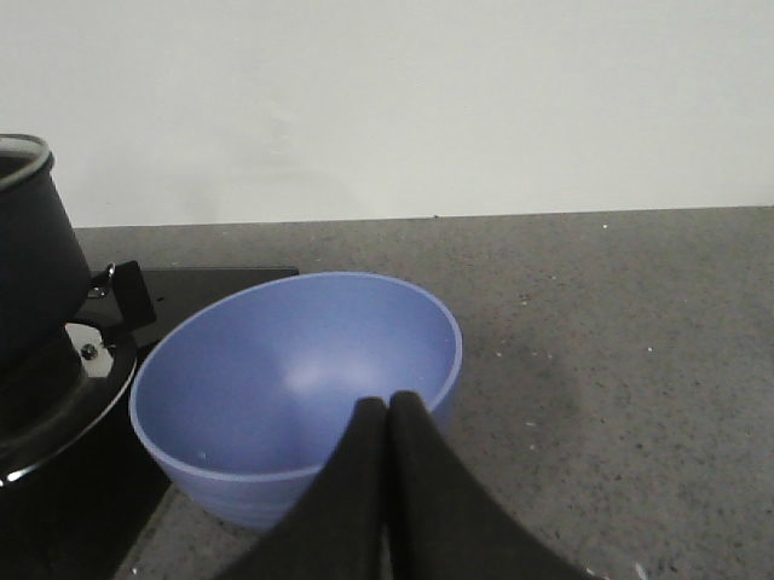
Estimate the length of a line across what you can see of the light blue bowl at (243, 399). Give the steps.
Real size ~ 14.5 cm
Edges: (158, 462), (439, 301)
Size in the image = sqrt((439 - 158)**2 + (462 - 301)**2) = 324 px
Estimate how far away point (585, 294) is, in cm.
41.9
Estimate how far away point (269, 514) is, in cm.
21.9
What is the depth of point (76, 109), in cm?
57.2
